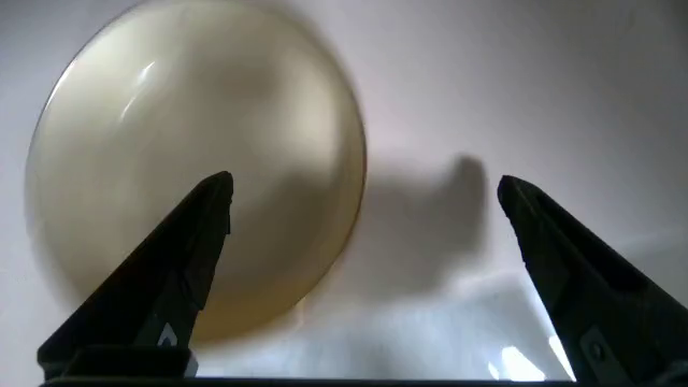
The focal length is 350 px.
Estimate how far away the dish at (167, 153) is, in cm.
15.2
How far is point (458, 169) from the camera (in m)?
0.14
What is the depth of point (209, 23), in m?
0.15
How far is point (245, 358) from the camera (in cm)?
15.0
